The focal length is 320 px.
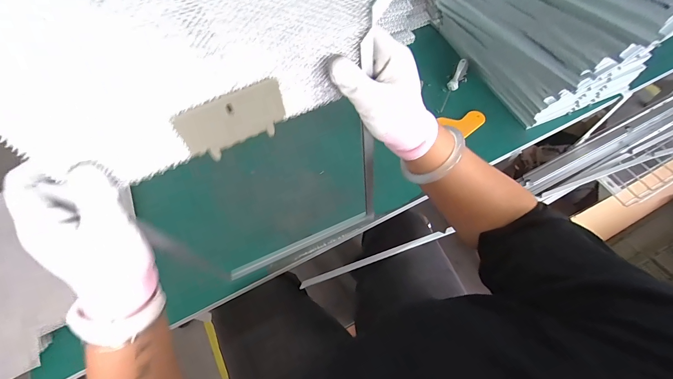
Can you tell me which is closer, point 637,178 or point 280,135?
point 280,135

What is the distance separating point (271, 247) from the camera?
0.741 m

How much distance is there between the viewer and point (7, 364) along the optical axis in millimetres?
502

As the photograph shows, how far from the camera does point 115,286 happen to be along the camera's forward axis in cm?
26.3

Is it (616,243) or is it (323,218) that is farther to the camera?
(616,243)

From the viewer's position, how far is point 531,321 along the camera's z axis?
258 millimetres

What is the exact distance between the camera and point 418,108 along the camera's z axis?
0.314m

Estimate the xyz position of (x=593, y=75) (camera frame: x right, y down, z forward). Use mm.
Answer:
(423, -187, 534)

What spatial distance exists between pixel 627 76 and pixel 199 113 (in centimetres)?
83.4

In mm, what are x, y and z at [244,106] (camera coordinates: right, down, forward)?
(-74, -66, 260)

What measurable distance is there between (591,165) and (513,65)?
0.594m

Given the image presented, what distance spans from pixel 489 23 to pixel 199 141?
2.101 ft

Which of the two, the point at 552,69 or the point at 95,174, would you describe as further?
the point at 552,69

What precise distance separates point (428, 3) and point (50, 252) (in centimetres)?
87.1

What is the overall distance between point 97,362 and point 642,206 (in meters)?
1.188

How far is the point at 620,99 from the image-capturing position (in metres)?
0.709

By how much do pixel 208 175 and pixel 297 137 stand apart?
8.61 inches

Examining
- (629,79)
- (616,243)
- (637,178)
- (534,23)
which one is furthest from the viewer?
(616,243)

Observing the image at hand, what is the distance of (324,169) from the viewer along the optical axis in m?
0.692

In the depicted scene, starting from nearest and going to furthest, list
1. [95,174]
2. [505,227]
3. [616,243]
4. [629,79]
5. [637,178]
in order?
[95,174]
[505,227]
[629,79]
[637,178]
[616,243]

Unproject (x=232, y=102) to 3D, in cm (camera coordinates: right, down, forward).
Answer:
(-8.1, -6.8, 25.1)

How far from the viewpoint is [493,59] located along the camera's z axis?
67.9cm

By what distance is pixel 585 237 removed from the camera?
0.316 m
